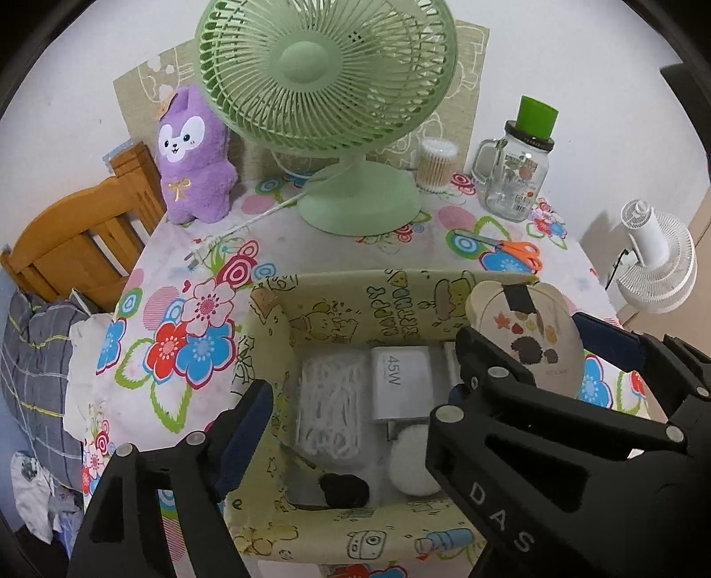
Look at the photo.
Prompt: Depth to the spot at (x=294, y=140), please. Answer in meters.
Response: 0.200 m

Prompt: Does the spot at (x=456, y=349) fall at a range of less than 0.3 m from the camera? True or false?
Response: true

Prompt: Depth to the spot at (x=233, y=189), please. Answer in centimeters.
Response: 40.0 cm

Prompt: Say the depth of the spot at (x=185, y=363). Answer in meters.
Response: 0.233 m

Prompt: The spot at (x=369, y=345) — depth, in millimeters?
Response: 217 mm

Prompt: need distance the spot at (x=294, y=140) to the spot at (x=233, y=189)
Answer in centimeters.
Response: 26.3 cm

